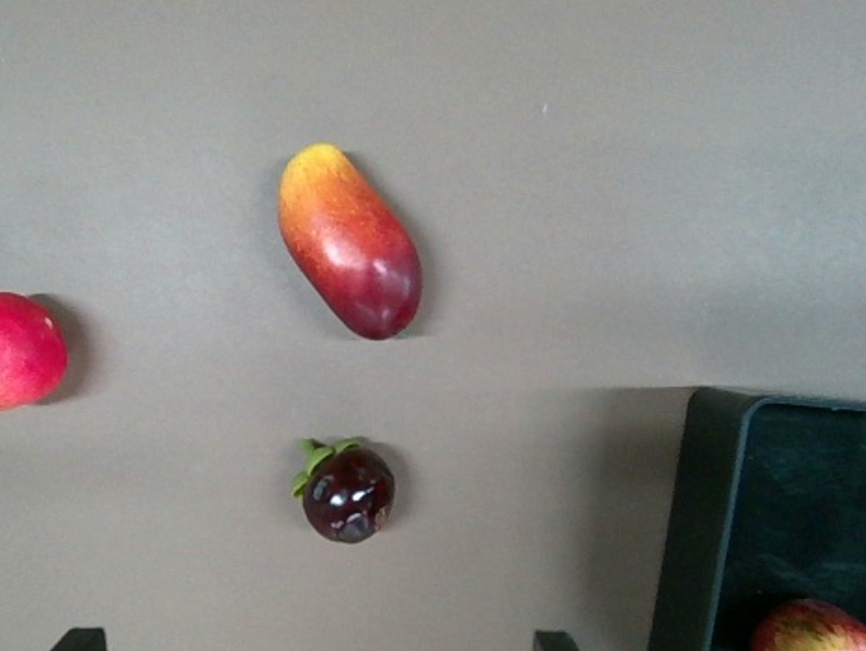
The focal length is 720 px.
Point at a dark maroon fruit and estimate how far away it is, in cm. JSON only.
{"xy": [344, 490], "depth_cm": 43.8}
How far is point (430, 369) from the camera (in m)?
0.474
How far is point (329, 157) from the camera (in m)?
0.420
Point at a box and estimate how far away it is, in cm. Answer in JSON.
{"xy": [801, 499], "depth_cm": 46.2}
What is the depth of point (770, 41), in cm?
42.3
